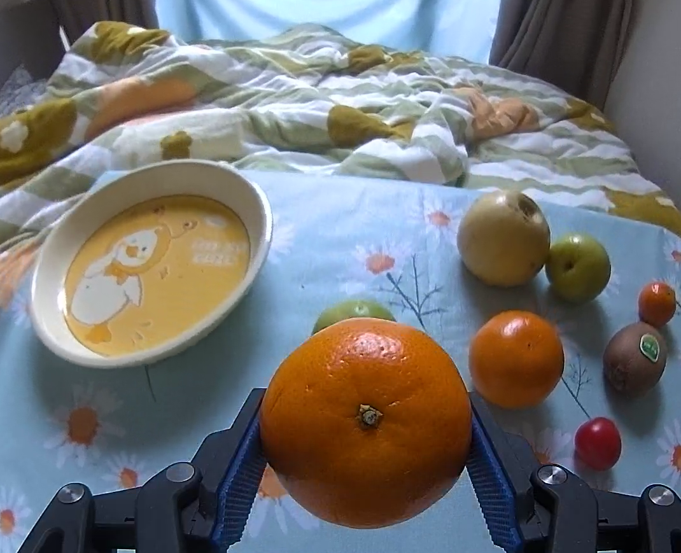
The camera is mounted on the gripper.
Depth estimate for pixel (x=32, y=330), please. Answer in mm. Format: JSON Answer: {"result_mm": 243}
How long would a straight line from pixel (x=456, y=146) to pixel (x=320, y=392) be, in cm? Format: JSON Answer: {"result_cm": 70.7}
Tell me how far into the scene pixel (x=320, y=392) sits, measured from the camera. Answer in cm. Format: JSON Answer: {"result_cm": 8.6}
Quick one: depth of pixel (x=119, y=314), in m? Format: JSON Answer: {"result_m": 0.250}
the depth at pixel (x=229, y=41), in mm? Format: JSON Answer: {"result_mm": 1151}
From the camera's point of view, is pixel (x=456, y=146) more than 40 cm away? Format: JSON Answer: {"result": true}
